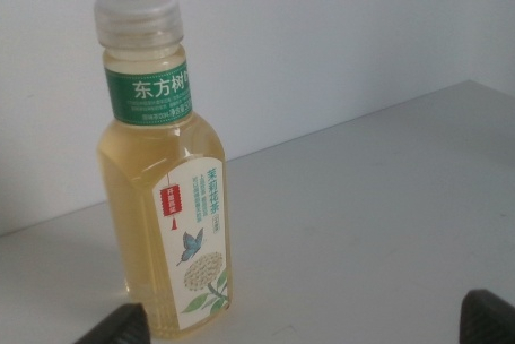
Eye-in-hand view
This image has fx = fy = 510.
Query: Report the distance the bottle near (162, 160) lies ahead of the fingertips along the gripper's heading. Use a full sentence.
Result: Moving straight along its axis, the tool tip reaches the level of the bottle near (162, 160) after 157 mm.
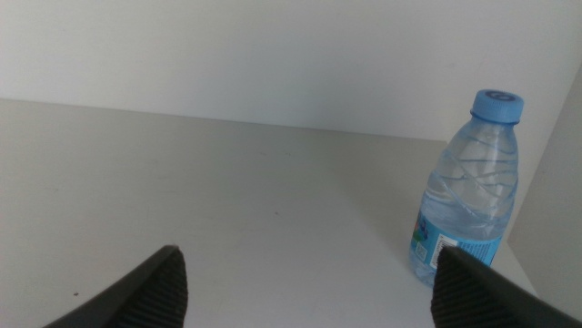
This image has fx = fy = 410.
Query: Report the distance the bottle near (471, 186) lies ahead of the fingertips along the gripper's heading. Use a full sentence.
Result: Moving straight along its axis, the tool tip reaches the level of the bottle near (471, 186) after 173 mm.
